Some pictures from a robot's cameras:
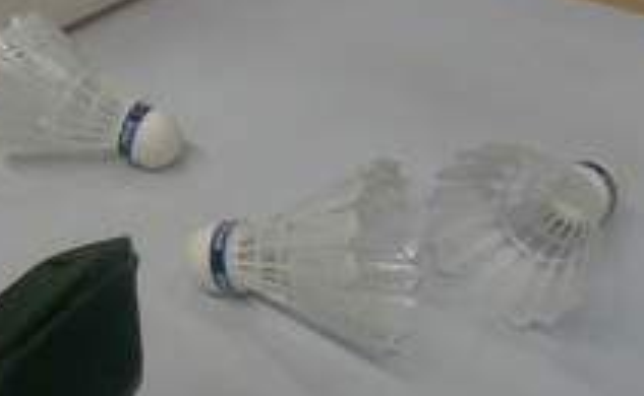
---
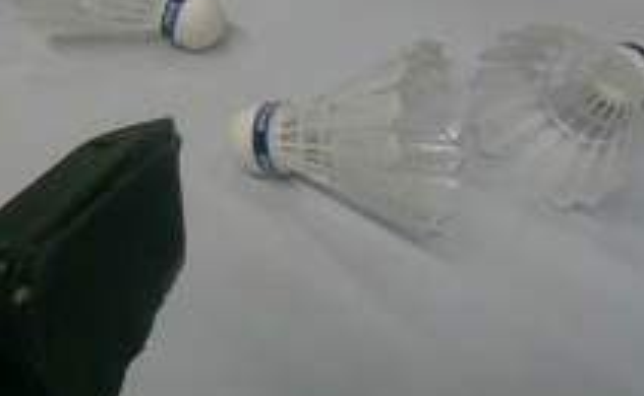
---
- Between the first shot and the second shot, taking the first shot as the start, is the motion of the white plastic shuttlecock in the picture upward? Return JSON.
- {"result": "yes"}
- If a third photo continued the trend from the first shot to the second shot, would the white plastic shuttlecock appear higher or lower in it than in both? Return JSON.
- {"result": "higher"}
